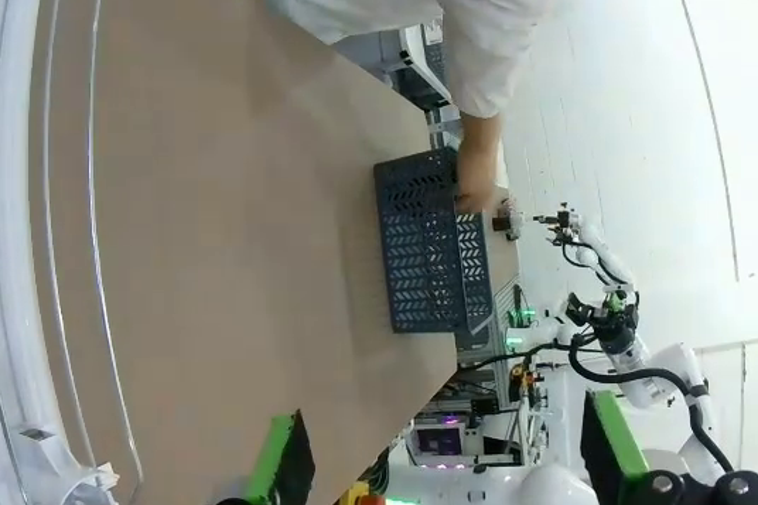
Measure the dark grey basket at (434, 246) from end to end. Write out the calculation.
True size ≈ 27.1 cm
Edge pixels: (423, 154), (444, 332)
Size in the image = sqrt((444 - 423)^2 + (332 - 154)^2) = 179 px
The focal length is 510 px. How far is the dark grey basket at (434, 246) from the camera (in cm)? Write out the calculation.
Distance = focal length * true size / size in the image = 510 * 27.1 / 179 = 77.2 cm
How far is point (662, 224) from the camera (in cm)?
383.5
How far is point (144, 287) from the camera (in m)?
0.344
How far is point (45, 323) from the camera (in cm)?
25.5
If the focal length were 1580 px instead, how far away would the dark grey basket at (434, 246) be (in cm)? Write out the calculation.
Distance = focal length * true size / size in the image = 1580 * 27.1 / 179 = 239.2 cm
